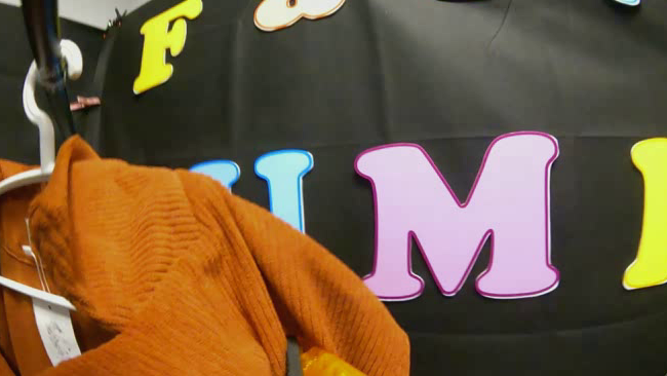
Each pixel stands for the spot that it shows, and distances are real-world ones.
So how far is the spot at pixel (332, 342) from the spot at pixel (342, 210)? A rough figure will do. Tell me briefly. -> ~46 cm
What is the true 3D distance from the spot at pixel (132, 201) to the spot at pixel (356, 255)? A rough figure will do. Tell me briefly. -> Close to 47 cm.
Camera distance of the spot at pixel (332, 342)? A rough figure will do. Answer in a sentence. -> That's 11 cm.
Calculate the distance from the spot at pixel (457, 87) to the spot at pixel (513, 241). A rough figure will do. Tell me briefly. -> Straight line: 30 cm.
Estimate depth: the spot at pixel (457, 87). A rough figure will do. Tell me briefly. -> Close to 52 cm.
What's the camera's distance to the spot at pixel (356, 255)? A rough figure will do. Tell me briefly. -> 55 cm, roughly.
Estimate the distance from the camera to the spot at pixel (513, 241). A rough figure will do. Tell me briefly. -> 46 cm.
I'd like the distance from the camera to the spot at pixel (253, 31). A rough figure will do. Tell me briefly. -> Around 66 cm.
